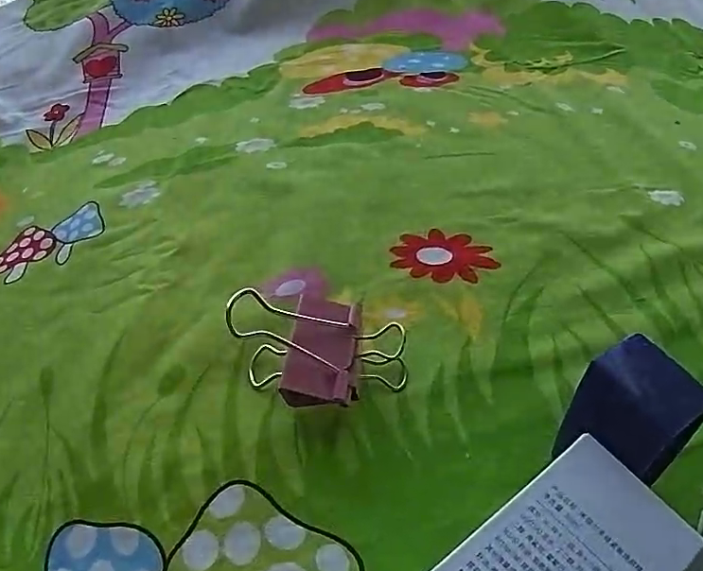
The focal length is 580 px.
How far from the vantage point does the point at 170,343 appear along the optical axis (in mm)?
206

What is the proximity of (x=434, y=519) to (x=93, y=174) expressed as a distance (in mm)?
259

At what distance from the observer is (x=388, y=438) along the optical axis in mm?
172

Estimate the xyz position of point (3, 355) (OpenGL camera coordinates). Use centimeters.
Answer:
(-14.6, -1.8, -21.2)

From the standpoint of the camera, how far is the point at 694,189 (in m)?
0.271

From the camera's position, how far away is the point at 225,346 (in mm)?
203

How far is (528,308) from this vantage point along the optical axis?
20.8cm

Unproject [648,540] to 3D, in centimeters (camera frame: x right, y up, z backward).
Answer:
(6.6, -5.6, -10.9)

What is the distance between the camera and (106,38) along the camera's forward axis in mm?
396

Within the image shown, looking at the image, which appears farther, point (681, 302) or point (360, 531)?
point (681, 302)

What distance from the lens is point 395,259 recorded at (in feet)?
0.755

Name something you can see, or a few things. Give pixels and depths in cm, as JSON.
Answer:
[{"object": "maroon binder clip", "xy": [327, 355], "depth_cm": 17.2}]

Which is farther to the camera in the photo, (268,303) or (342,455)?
(268,303)

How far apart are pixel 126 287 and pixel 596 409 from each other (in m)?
0.184

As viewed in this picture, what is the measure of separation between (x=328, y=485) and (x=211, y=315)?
84mm

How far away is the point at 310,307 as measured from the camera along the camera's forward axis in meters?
0.179

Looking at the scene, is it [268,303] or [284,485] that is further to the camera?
[268,303]

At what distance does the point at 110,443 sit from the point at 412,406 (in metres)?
0.101
